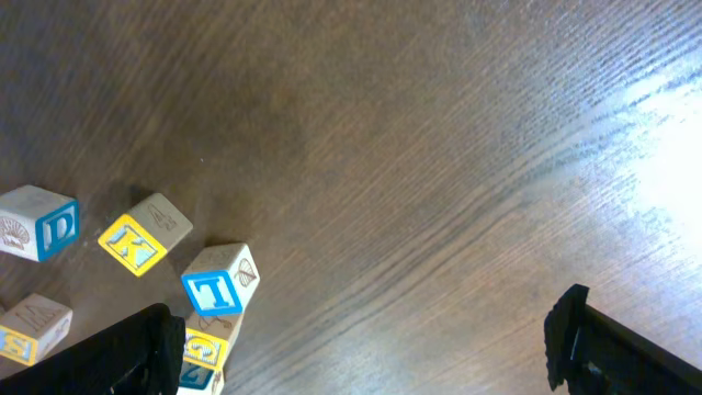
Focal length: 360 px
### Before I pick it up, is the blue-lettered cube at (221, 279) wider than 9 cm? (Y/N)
N.

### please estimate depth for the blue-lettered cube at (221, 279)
Roughly 20.0 cm.

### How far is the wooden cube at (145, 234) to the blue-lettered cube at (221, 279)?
Roughly 4.7 cm.

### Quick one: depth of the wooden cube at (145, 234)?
Roughly 19.2 cm.

